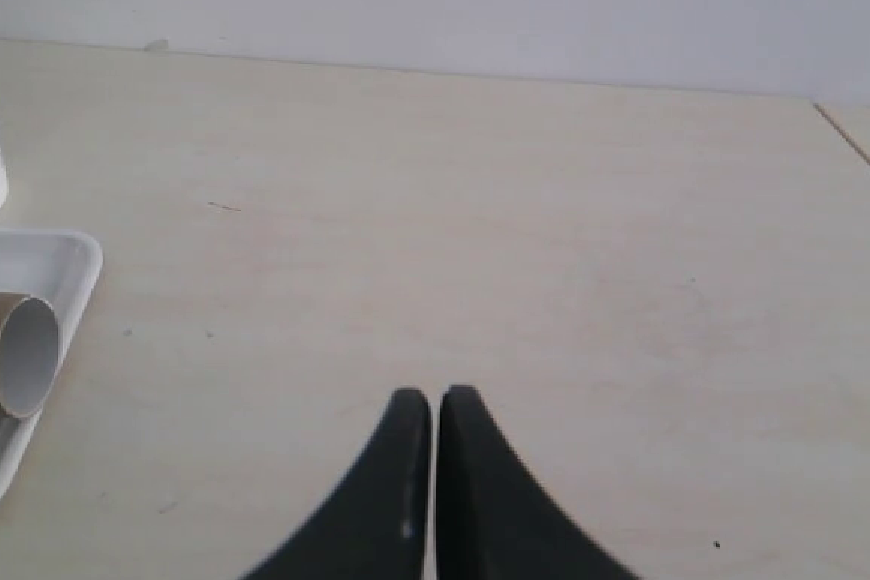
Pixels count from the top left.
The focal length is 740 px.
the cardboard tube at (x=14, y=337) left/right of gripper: left
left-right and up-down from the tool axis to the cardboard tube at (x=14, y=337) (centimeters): 17.5 to the left / 7.2 down
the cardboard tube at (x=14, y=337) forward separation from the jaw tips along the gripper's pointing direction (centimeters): 17.7
